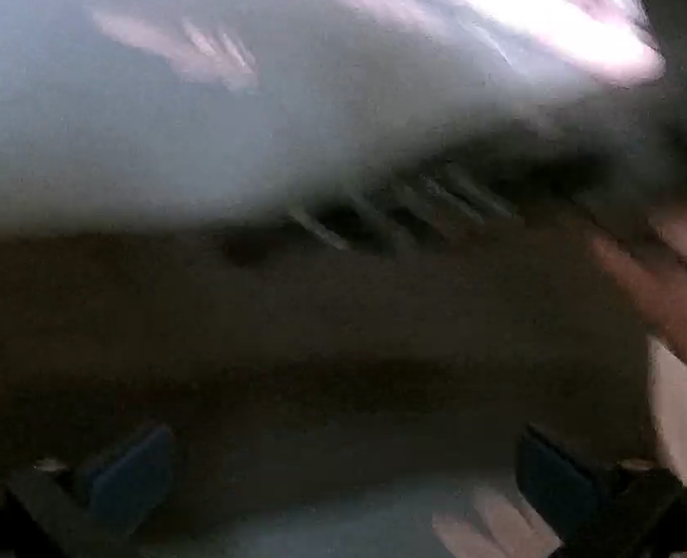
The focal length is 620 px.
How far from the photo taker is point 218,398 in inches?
7.79

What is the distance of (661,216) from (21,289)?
0.21 metres

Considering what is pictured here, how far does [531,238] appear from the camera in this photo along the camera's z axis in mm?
354

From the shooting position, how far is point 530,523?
209 mm

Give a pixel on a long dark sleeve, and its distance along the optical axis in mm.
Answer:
[188,340], 210 mm

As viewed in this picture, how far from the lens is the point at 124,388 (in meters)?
0.19

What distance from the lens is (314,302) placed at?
0.809ft

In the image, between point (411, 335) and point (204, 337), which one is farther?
point (411, 335)

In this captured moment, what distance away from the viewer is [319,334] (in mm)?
236

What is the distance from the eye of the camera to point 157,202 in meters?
0.26

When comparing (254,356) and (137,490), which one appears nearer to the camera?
(137,490)

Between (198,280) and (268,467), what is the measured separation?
8.0cm

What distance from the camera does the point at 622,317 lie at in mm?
331

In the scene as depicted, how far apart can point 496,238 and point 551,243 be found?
0.156 feet

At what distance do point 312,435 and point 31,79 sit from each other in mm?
238

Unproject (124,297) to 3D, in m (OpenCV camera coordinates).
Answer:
(-0.079, 0.007, 0.212)

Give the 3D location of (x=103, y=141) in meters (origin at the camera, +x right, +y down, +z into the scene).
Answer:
(-0.114, -0.065, 0.271)

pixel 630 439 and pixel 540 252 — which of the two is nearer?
pixel 630 439
